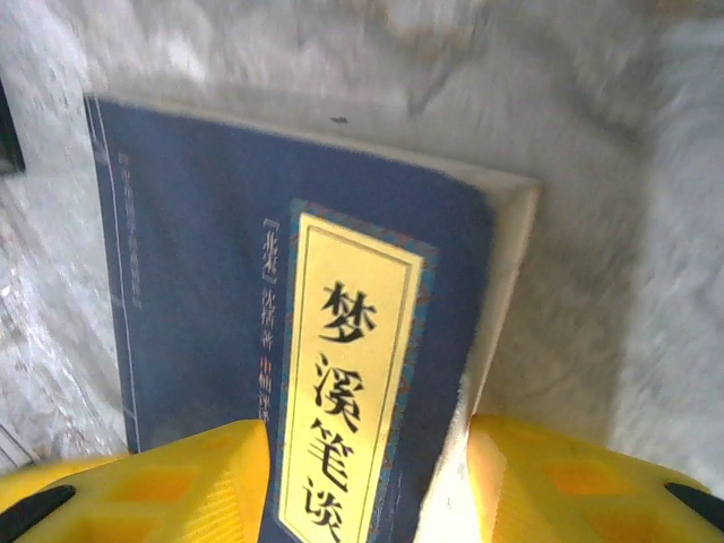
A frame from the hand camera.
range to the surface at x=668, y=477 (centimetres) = 6.5
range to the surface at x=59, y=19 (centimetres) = 14.1
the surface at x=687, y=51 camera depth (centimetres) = 6.2
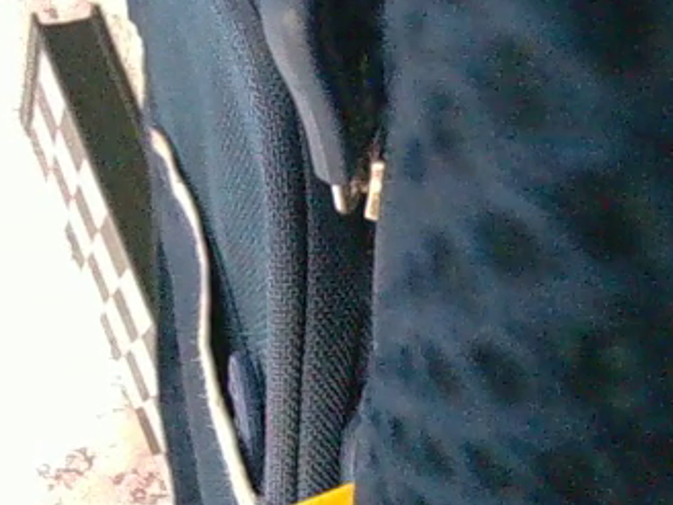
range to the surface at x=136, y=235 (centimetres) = 52.9
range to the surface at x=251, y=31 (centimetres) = 17.0
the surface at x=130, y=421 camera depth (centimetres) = 74.4
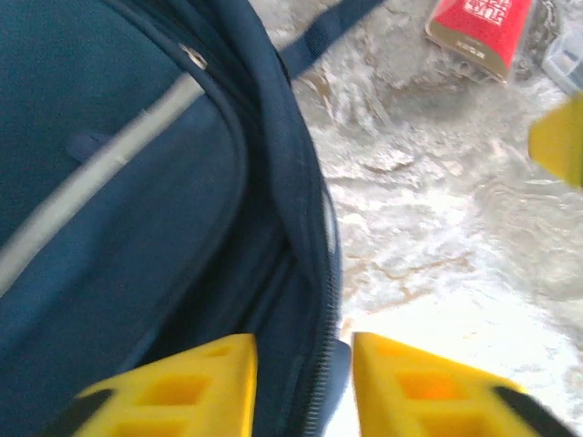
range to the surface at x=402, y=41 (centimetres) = 28.1
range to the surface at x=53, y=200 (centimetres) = 13.7
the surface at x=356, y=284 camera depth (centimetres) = 22.9
